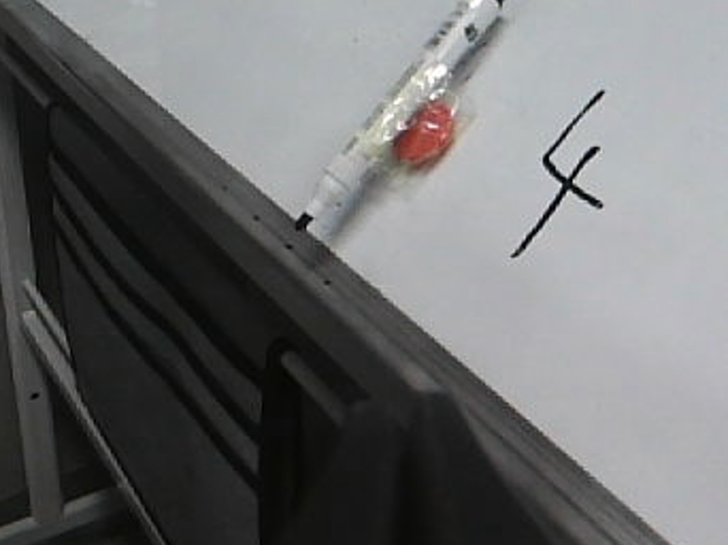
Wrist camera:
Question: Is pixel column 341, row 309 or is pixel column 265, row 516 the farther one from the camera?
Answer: pixel column 265, row 516

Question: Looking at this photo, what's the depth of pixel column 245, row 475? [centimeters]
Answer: 63.6

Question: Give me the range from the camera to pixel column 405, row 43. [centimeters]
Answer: 46.2

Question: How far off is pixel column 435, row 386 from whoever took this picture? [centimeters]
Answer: 36.4

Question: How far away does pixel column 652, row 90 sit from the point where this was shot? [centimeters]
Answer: 36.9

